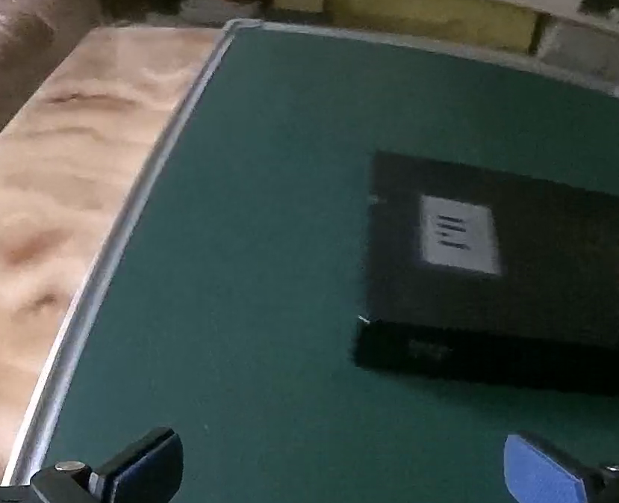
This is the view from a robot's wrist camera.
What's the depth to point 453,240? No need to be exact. about 35cm
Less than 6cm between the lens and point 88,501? nope
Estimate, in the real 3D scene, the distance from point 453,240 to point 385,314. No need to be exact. about 8cm
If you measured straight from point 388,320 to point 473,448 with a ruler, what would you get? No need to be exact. about 9cm
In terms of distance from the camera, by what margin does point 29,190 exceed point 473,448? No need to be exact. about 15cm
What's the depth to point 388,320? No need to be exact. about 31cm
